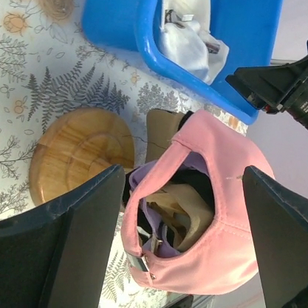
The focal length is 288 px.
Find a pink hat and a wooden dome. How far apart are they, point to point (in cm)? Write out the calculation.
Pink hat: at (246, 242), depth ~ 22.6 cm
Wooden dome: at (80, 154), depth ~ 34.0 cm
Offset in the image plane ~ 18.5 cm
Depth offset = 34.0 - 22.6 = 11.4 cm
Straight-line distance = sqrt(offset in the image plane**2 + depth offset**2) = sqrt(18.5**2 + 11.4**2) = 21.7 cm
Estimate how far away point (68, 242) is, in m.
0.082
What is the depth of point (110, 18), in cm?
30.0
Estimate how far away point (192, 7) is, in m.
0.496
